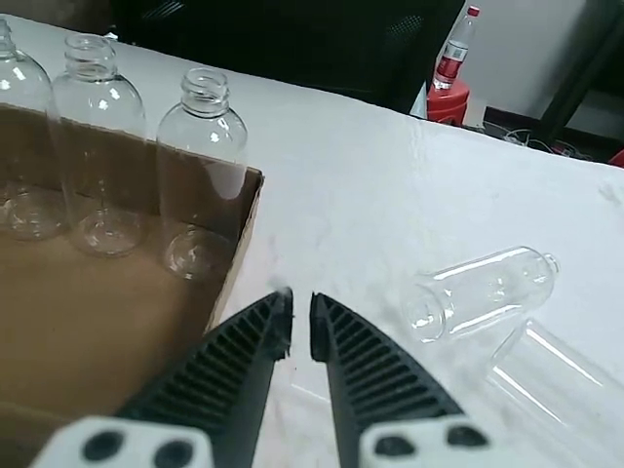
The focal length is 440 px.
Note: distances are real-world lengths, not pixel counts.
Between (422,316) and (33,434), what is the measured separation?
7.82 inches

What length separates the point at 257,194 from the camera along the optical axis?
0.246 metres

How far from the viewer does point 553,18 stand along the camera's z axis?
1.905 m

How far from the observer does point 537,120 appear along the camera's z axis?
7.460 ft

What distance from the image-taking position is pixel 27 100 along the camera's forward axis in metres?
0.193

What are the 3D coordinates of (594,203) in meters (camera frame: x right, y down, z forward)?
(0.253, -0.029, 0.409)

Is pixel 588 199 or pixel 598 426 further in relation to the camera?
pixel 588 199

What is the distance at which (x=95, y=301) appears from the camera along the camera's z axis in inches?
8.74

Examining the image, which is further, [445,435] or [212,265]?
[212,265]

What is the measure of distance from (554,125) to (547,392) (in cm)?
231.7

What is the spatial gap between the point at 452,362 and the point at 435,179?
171 millimetres

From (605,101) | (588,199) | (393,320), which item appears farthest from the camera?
(605,101)

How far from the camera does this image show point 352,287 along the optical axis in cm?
27.2

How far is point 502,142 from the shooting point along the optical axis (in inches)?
17.57

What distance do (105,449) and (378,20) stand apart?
584mm

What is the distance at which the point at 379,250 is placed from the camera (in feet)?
0.974

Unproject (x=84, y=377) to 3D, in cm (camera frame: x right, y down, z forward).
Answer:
(-10.5, 6.4, 19.6)

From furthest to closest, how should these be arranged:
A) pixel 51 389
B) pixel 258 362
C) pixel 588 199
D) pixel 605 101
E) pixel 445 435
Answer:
1. pixel 605 101
2. pixel 588 199
3. pixel 51 389
4. pixel 258 362
5. pixel 445 435

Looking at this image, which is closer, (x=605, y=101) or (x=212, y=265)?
(x=212, y=265)

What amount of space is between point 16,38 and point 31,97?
10.44 inches

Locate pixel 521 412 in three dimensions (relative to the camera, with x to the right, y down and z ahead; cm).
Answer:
(10.7, 9.6, 23.7)

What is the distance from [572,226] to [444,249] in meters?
0.139

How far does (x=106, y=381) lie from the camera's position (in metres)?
0.198
